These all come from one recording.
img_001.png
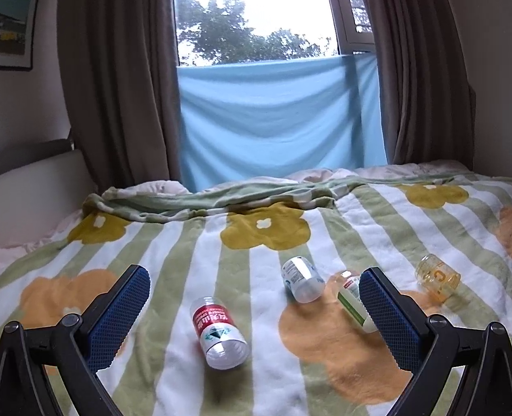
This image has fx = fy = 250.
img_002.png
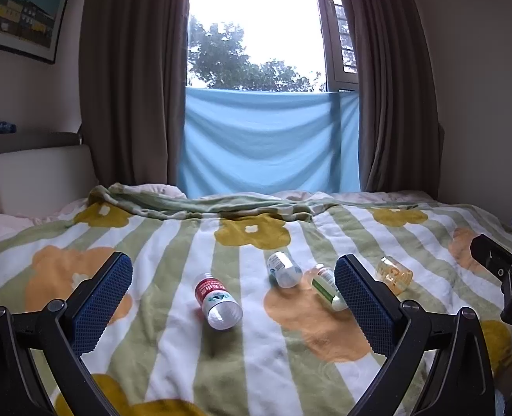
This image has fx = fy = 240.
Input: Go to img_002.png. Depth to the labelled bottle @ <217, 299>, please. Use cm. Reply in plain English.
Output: The camera sees the labelled bottle @ <217, 299> at a depth of 38.0 centimetres.
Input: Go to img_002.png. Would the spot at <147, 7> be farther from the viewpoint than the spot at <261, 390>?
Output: Yes.
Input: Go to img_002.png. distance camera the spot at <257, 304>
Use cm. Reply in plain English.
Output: The spot at <257, 304> appears at a camera distance of 46.5 centimetres.
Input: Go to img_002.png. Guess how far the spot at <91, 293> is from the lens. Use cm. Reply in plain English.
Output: Relative to the camera, the spot at <91, 293> sits at a depth of 7.3 centimetres.
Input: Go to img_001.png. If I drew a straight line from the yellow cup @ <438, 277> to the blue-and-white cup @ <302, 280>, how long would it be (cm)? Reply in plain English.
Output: The actual distance between the yellow cup @ <438, 277> and the blue-and-white cup @ <302, 280> is close to 24.7 centimetres.
